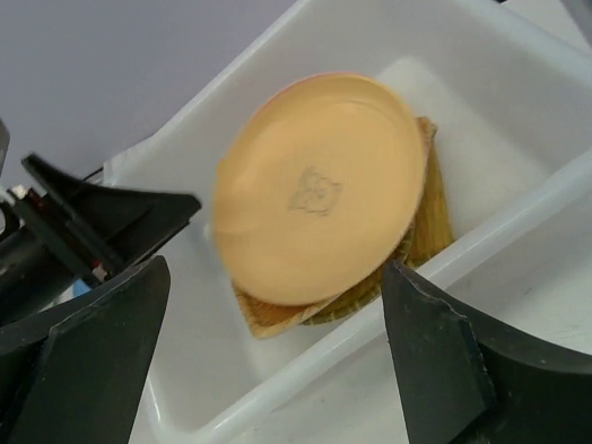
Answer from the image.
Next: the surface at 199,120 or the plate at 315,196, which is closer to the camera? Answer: the plate at 315,196
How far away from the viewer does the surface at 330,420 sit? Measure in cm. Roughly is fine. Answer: 39 centimetres
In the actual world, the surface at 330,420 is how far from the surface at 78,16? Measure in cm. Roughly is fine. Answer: 52 centimetres
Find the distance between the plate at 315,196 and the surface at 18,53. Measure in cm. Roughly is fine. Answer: 44 centimetres
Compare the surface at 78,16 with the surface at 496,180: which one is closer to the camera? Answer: the surface at 496,180
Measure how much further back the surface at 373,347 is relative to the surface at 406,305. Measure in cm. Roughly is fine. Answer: 28 centimetres
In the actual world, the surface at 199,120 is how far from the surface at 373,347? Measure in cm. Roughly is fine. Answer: 28 centimetres
